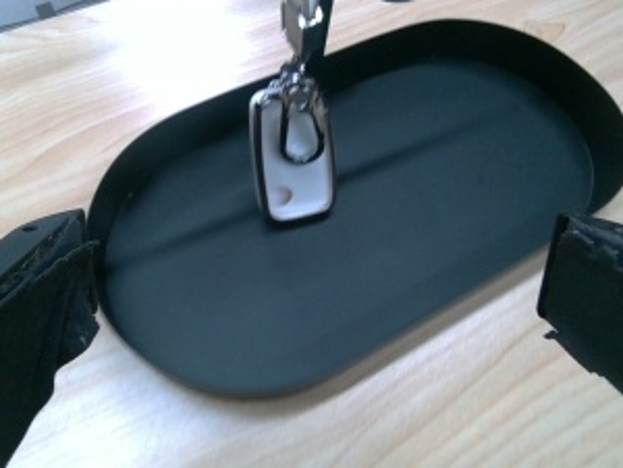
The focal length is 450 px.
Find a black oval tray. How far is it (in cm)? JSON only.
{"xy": [482, 138], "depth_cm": 27.3}
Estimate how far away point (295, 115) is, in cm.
20.5
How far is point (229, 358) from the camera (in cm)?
20.6
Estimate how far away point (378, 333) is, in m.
0.21
